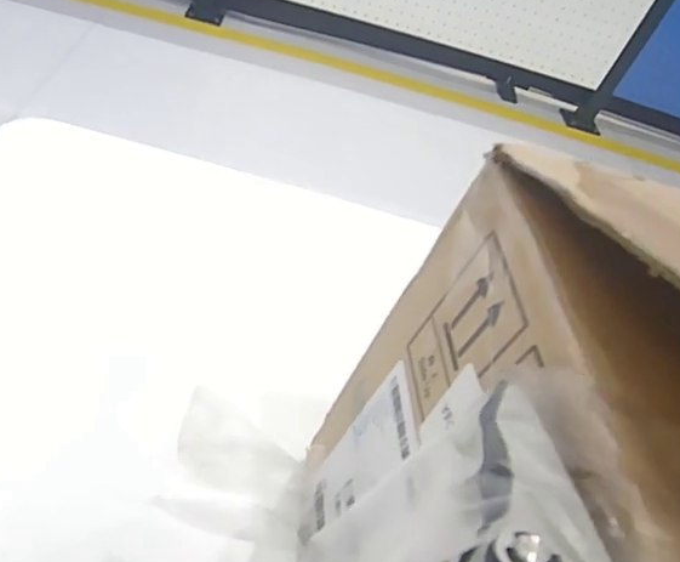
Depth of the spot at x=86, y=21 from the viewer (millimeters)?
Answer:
The spot at x=86, y=21 sits about 1940 millimeters away.
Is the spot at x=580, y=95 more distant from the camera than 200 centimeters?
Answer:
yes
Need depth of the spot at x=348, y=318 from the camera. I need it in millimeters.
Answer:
The spot at x=348, y=318 sits about 358 millimeters away.
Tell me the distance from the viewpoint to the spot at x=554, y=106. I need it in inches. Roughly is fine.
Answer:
The spot at x=554, y=106 sits about 99 inches away.
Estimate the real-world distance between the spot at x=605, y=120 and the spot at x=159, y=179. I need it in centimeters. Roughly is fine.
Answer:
247 centimeters or so.
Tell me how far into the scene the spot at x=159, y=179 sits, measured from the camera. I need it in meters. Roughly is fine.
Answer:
That's 0.39 meters.
